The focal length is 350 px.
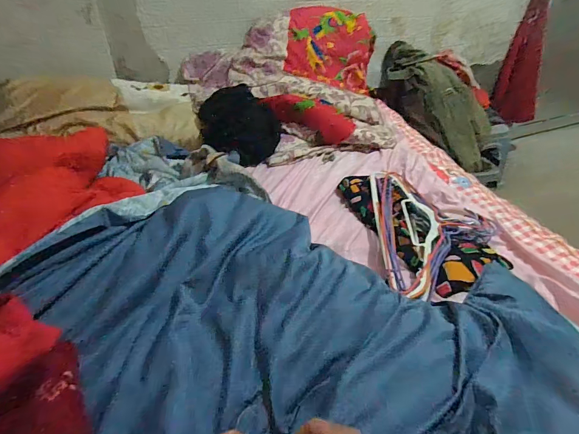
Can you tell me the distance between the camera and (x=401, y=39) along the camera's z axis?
156.2 cm

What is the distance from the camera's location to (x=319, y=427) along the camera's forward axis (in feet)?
1.251

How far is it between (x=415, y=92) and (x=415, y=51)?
0.221m

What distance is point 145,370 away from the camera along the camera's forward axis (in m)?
0.491

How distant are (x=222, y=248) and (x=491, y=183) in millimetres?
1760

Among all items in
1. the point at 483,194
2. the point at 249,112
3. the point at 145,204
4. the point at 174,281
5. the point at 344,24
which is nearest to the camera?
the point at 174,281

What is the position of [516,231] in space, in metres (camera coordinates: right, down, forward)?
(0.531, 0.033, 0.806)

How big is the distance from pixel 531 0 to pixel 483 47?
0.319 metres

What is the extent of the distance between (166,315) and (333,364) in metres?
0.260

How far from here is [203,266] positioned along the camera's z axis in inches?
24.33

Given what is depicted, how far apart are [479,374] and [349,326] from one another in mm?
172

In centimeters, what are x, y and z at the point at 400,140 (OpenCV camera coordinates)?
(35.6, -24.6, 109.5)

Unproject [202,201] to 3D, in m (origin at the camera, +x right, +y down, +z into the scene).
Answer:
(-0.169, -0.032, 0.689)

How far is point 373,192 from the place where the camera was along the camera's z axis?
0.865 metres

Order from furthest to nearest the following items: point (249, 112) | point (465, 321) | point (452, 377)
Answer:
point (249, 112)
point (465, 321)
point (452, 377)

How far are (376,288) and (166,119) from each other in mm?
909

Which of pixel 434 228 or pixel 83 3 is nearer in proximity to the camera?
pixel 434 228

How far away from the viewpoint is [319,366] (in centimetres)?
49.0

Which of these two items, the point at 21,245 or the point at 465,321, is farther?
the point at 21,245

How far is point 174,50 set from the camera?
53.40 inches

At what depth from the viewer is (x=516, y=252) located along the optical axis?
749 mm

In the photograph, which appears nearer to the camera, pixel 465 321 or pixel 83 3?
pixel 465 321

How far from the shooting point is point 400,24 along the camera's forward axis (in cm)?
153.7
